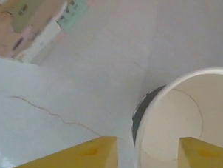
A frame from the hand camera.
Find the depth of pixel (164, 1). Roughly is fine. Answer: Depth: 0.25 m.
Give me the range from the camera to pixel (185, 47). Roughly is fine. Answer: 0.26 m, roughly.
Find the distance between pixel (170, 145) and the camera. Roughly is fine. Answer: Close to 0.25 m.
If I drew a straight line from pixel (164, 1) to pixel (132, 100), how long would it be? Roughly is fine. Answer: Around 0.09 m.
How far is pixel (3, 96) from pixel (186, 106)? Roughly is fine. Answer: Best guess: 0.15 m.
